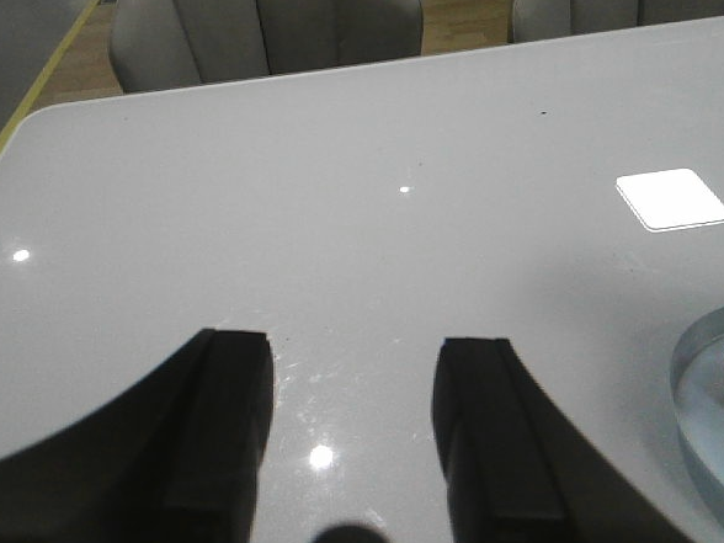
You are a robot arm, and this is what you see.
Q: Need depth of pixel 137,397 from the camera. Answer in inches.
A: It's roughly 3.5 inches from the lens.
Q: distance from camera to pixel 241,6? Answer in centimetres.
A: Maybe 100.6 centimetres.
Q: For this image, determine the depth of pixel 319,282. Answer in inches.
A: Maybe 20.1 inches.
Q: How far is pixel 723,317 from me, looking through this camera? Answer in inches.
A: Pixel 723,317 sits about 16.8 inches away.
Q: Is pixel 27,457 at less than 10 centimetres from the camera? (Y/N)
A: Y.
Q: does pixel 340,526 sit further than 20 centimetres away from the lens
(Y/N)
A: Y.
